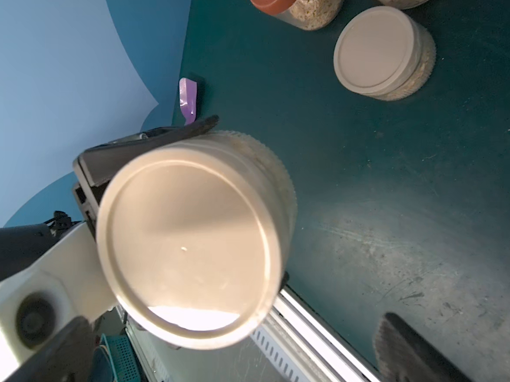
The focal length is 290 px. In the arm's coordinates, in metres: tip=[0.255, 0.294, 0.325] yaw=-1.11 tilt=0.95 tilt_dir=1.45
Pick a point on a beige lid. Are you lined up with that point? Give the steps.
Beige lid: pixel (185, 248)
Going straight down, the gripper lands at: (264, 317)
Gap right in the image: about -0.028 m
Gap up in the image: about 0.020 m
Image right, in the arm's axes = (cos(yaw), sin(yaw)) = (cos(-1.11), sin(-1.11)) = (0.445, -0.896)
Image up, in the arm's axes = (-sin(yaw), cos(yaw)) = (0.896, 0.445)
Move = gap right * image right + gap up * image up = -0.028 * (0.445, -0.896) + 0.020 * (0.896, 0.445) = (0.005, 0.034) m
Goal = tip + move = (0.255, 0.294) + (0.005, 0.034) = (0.260, 0.328) m
Distance to move = sqrt(0.005^2 + 0.034^2) = 0.034 m
Lined up (within 0.02 m)? 0.034 >= 0.02, so no
